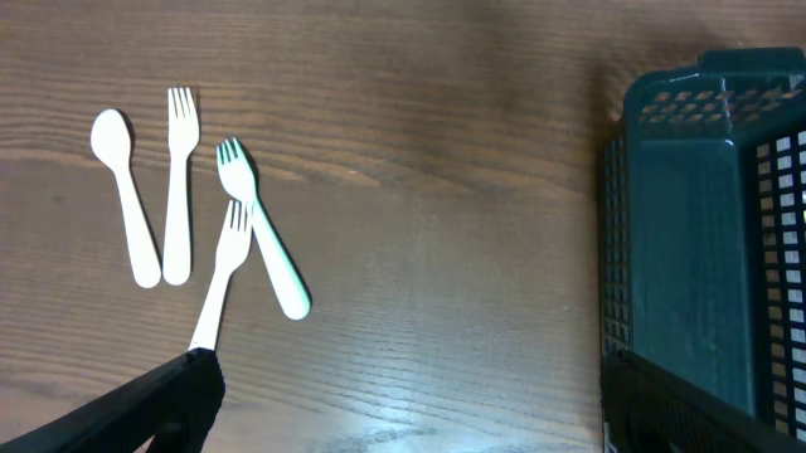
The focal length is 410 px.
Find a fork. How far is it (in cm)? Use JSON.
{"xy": [183, 118], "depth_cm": 34.8}
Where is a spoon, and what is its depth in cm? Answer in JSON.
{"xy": [110, 140], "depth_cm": 35.1}
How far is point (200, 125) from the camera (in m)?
0.348
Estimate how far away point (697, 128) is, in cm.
28.9
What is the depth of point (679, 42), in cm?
31.5
